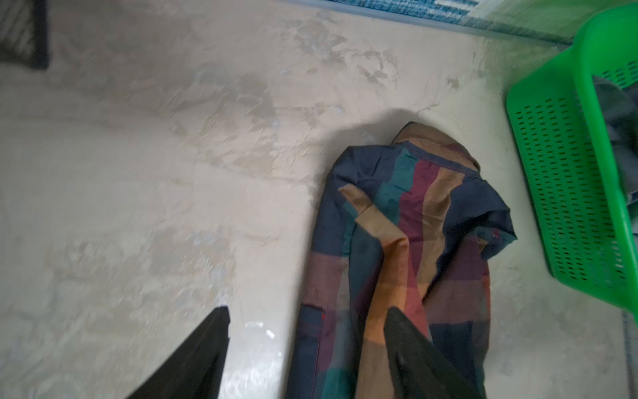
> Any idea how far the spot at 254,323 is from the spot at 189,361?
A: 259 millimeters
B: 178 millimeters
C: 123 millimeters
B: 178 millimeters
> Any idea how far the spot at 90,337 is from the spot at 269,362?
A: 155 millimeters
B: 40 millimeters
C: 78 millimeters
A: 155 millimeters
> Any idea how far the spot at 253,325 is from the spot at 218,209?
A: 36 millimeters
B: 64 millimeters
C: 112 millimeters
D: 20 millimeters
C: 112 millimeters
